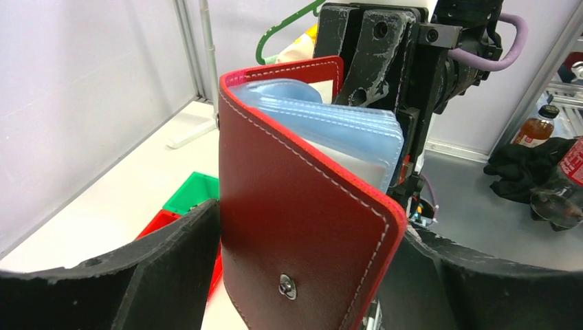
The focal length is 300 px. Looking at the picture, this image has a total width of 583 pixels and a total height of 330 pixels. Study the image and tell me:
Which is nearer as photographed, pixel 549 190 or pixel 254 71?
pixel 254 71

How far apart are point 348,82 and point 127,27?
0.871 metres

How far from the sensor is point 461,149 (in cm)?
88.5

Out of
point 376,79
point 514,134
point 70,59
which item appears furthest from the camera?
point 514,134

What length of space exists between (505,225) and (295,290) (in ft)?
2.565

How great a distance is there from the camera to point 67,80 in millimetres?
688

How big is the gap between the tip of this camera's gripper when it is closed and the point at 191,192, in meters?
0.602

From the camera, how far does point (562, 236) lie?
0.672 metres

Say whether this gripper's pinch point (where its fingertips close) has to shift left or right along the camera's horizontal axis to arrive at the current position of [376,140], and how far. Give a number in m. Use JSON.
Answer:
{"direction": "right", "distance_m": 0.029}

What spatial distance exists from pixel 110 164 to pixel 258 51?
0.580 m

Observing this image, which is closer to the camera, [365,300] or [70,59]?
[365,300]

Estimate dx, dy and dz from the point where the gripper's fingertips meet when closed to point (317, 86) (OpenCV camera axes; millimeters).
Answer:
(13, -59, 2)

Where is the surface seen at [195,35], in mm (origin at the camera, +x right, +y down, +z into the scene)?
(-339, -440, 995)

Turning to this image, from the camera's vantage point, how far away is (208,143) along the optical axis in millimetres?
908

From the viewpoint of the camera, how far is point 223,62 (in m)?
1.029

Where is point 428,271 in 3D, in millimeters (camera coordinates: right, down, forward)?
(34, 27, 76)

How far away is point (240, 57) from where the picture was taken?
99.0 cm

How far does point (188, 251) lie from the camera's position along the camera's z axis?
3.94 inches

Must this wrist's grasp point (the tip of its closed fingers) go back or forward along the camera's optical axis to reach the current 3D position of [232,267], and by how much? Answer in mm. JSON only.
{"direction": "back", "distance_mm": 20}

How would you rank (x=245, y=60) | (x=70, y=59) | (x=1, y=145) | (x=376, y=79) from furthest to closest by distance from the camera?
1. (x=245, y=60)
2. (x=70, y=59)
3. (x=1, y=145)
4. (x=376, y=79)

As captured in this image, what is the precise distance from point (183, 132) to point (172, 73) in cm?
21.9

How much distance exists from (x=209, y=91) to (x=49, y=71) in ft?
1.779

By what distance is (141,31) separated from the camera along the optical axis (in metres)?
0.841

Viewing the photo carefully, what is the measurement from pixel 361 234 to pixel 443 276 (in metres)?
0.022

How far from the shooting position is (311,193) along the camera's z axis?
0.077m

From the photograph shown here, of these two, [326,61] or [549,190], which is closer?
[326,61]

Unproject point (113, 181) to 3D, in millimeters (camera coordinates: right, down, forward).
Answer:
(-489, 43, 791)
